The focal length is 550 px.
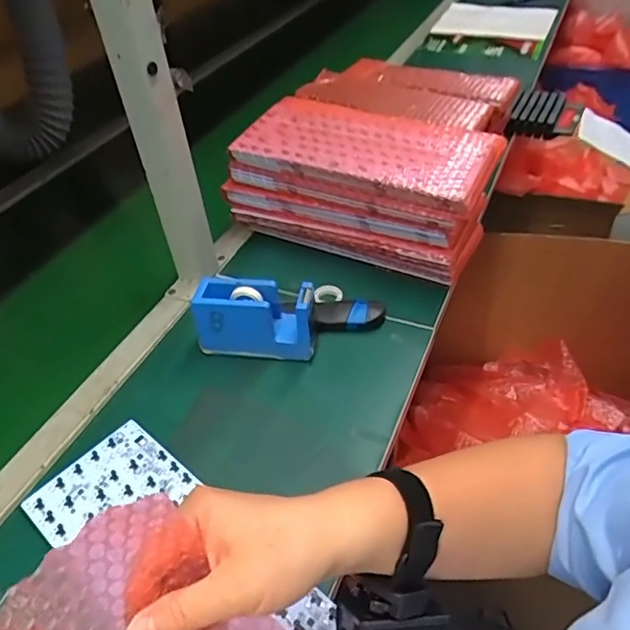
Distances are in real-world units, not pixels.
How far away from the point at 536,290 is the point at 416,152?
55.7 cm

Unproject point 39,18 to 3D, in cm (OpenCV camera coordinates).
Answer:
(-46.9, -50.5, 93.0)

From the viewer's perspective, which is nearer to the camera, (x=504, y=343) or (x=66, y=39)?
(x=66, y=39)

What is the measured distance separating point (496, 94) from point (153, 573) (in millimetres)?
838

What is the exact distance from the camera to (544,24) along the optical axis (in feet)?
5.375

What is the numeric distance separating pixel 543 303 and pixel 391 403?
68.0 centimetres

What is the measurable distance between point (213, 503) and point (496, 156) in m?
0.554

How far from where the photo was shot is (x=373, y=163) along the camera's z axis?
655mm

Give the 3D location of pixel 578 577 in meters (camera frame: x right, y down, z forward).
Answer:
(0.174, 0.173, 0.360)

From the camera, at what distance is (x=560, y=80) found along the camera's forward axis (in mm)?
2319

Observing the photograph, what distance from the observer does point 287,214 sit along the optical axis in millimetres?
730

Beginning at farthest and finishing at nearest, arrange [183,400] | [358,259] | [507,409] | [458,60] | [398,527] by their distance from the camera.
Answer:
1. [458,60]
2. [507,409]
3. [358,259]
4. [183,400]
5. [398,527]

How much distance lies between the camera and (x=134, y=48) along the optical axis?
20.57 inches

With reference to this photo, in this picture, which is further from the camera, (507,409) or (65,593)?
(507,409)

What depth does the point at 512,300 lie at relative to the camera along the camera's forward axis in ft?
3.696

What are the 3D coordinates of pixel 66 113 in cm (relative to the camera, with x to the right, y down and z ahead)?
(-45.8, -37.1, 100.6)

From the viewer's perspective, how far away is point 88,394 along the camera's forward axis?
59.6cm

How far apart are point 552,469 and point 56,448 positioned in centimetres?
46.0

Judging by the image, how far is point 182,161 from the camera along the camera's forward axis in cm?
61.6

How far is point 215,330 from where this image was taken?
0.602m

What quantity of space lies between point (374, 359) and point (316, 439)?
12.6 centimetres

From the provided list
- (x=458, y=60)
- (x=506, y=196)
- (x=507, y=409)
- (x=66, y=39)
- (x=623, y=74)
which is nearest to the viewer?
(x=66, y=39)

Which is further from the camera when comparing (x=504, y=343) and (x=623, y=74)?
(x=623, y=74)
